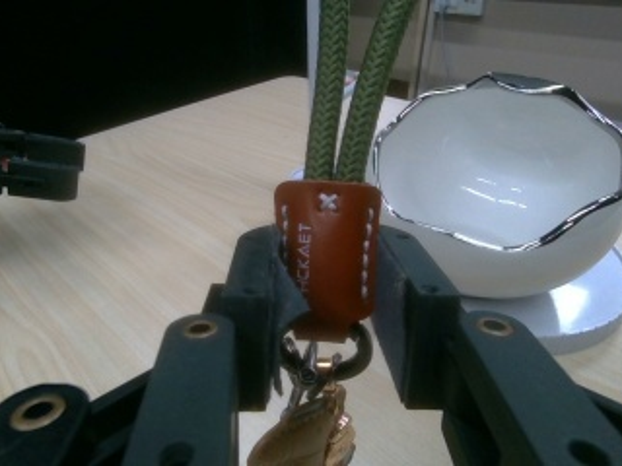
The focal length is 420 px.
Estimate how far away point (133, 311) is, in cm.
26.3
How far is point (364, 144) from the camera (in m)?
0.088
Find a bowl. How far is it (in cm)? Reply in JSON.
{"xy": [502, 173], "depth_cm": 27.2}
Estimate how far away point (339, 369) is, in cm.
8.5
